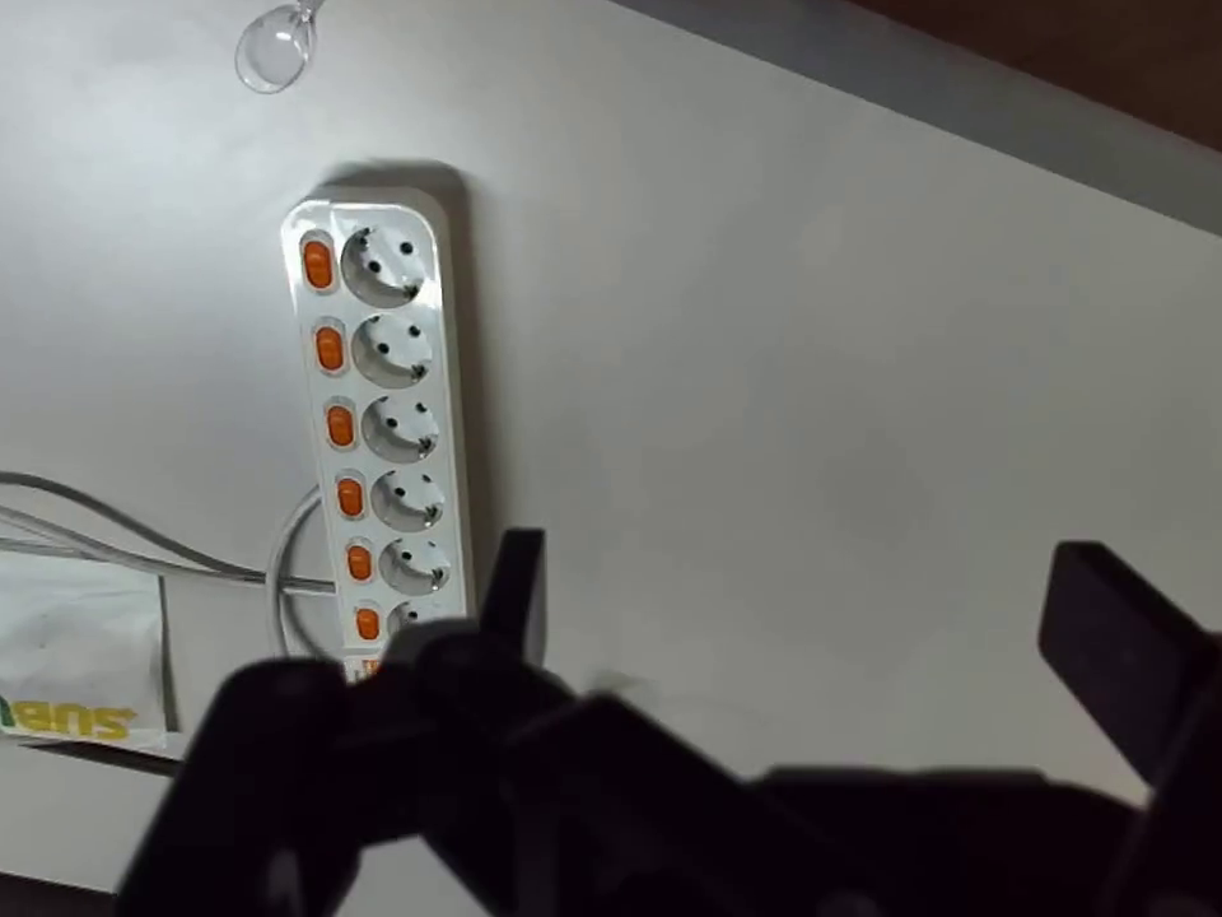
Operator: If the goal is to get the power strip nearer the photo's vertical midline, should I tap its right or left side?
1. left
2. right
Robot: 1
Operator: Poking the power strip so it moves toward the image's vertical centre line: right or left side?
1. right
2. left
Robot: 2
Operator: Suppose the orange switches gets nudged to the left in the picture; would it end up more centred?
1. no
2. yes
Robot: 1
